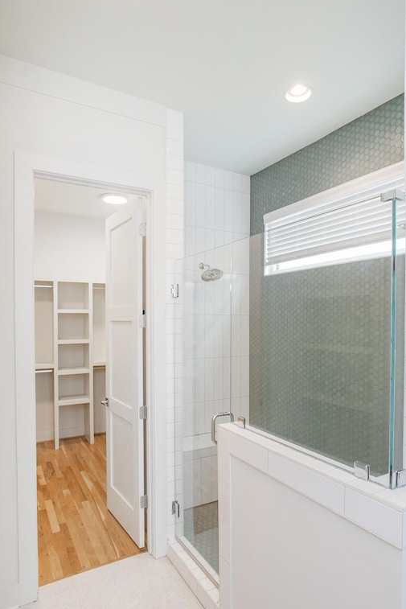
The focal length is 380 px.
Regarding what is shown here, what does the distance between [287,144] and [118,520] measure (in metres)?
2.89

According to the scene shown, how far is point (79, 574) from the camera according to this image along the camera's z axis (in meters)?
2.05

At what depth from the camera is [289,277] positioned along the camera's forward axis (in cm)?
140

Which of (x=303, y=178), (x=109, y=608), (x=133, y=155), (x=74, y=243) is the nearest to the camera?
(x=109, y=608)

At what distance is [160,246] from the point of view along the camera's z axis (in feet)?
7.43

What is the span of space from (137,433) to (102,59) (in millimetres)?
2006

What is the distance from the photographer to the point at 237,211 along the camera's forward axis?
328cm

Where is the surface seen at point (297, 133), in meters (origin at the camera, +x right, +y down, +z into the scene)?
(0.64, -1.14, 2.55)

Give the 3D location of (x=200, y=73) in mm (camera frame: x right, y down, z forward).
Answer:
(-9, -1183, 1983)

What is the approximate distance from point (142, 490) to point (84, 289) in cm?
300

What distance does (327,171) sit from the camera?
2511 mm

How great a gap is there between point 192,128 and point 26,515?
7.93ft

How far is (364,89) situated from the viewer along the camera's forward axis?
2048mm

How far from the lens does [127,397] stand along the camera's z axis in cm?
245

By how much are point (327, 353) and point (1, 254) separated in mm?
1546

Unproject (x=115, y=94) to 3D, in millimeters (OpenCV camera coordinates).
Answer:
(-483, -1163, 2159)

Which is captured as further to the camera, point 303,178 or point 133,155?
point 303,178

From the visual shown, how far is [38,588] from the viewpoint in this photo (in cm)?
189

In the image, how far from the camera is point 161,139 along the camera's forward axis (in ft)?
7.55

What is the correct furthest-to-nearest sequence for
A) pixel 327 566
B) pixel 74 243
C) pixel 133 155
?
pixel 74 243 → pixel 133 155 → pixel 327 566

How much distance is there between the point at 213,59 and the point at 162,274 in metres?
1.12

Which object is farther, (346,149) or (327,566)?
(346,149)

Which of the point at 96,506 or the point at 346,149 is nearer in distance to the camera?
the point at 346,149
